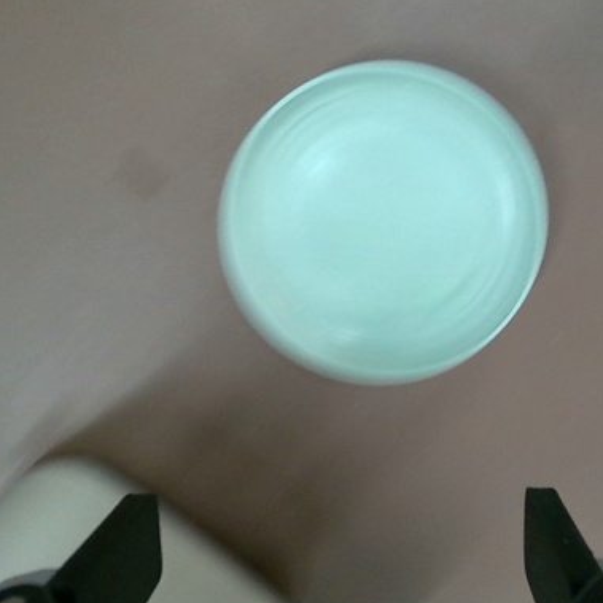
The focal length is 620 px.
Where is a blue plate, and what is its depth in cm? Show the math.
Location: (382, 233)
Endpoints: (220, 221), (546, 221)
Span in pixels = 546 − 220 = 326 px
Actual span ≈ 20.9 cm
Distance from the camera = focal length × actual span ÷ span in pixels = 620 × 20.9 ÷ 326 = 39.7 cm
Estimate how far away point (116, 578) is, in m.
0.12
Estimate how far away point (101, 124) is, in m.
0.39
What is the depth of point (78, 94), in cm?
38.2
